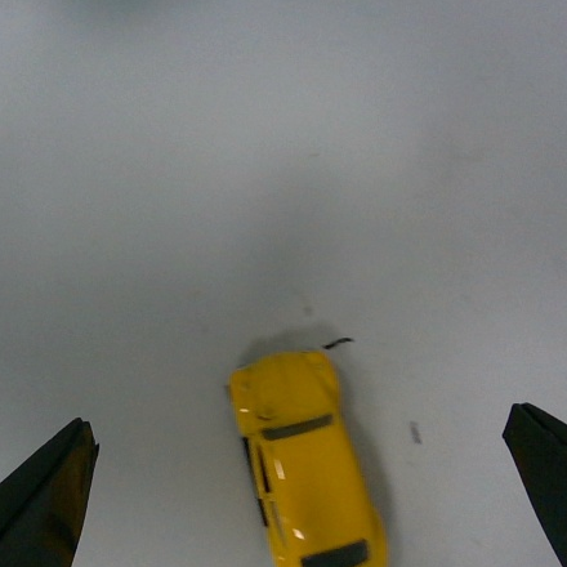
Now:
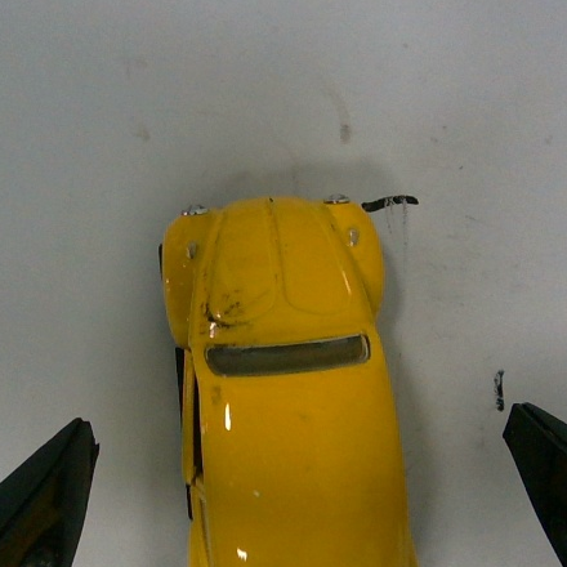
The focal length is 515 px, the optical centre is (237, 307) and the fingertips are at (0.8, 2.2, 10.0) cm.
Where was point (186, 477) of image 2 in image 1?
[259, 498]
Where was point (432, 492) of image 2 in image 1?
[389, 493]
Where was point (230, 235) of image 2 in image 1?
[261, 376]
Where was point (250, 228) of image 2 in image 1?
[270, 371]
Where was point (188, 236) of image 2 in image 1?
[241, 379]
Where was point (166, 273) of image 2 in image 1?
[233, 400]
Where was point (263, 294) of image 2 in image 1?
[282, 402]
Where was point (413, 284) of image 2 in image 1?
[357, 382]
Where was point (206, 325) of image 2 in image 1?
[258, 421]
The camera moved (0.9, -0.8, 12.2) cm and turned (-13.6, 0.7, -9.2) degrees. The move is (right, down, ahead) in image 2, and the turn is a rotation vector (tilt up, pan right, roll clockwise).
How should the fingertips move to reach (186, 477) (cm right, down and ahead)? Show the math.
In image 1: (259, 498)
Lens distortion: small
With the camera's turn undone = (259, 498) rotated by (13.6, -0.7, 9.2) degrees = (232, 369)
Parallax in y = 369 − 477 = -108 px
Pixels from centre = 369 − 307 = 62 px
Depth = (focal length × move down − pixels from centre × move ahead) ÷ parallax = (515 × (-0.8) − 62 × 12.2) ÷ (-108) = (-412 − 756.4) ÷ (-108) = -1168.4 ÷ (-108) = 10.8 cm
Right of the camera = (x − centre x) × depth ÷ focal length = (186 − 237) × 10.8 ÷ 515 = -1.1 cm
Down from the camera = (y − centre y) × depth ÷ focal length = (477 − 307) × 10.8 ÷ 515 = 3.6 cm
From the fingertips = (right, down, depth) − fingertips = (-1.1, 3.6, 10.8) − (0.8, 2.2, 10.0) = (-1.9, 1.4, 0.8) cm
Between the fingers? maybe
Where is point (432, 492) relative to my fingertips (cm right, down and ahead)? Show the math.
In image 1: (389, 493)
Lens distortion: small
With the camera's turn undone = (389, 493) rotated by (13.6, -0.7, 9.2) degrees = (353, 383)
Parallax in y = 383 − 492 = -109 px
Pixels from centre = 383 − 307 = 76 px
Depth = (focal length × move down − pixels from centre × move ahead) ÷ parallax = (515 × (-0.8) − 76 × 12.2) ÷ (-109) = (-412 − 927.2) ÷ (-109) = -1339.2 ÷ (-109) = 12.3 cm
Right of the camera = (x − centre x) × depth ÷ focal length = (432 − 237) × 12.3 ÷ 515 = 4.7 cm
Down from the camera = (y − centre y) × depth ÷ focal length = (492 − 307) × 12.3 ÷ 515 = 4.4 cm
From the fingertips = (right, down, depth) − fingertips = (4.7, 4.4, 12.3) − (0.8, 2.2, 10.0) = (3.9, 2.2, 2.3) cm
Between the fingers? no
